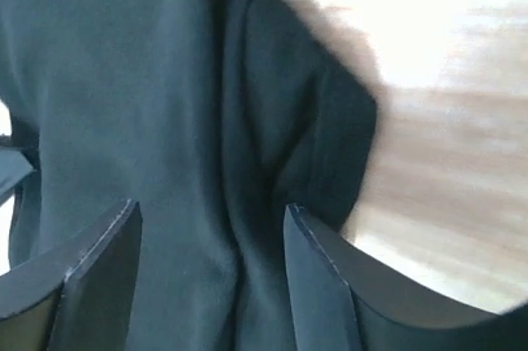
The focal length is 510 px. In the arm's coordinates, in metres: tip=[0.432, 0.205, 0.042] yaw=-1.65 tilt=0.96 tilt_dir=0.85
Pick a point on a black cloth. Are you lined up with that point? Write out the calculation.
Black cloth: at (167, 86)
Where the gripper would land if it went straight down: (234, 201)
Error right in the image ≈ -0.030 m
Error up in the image ≈ 0.031 m
Image right, in the arm's axes = (cos(yaw), sin(yaw)) = (cos(-1.65), sin(-1.65)) = (-0.079, -0.997)
Image up, in the arm's axes = (-sin(yaw), cos(yaw)) = (0.997, -0.079)
Move = error right × image right + error up × image up = -0.030 × (-0.079, -0.997) + 0.031 × (0.997, -0.079) = (0.033, 0.027) m
Goal = tip + move = (0.432, 0.205) + (0.033, 0.027) = (0.465, 0.232) m
Length of the move = √(0.033² + 0.027²) = 0.043 m
Lined up (within 0.02 m)? 0.043 ≥ 0.02, so no
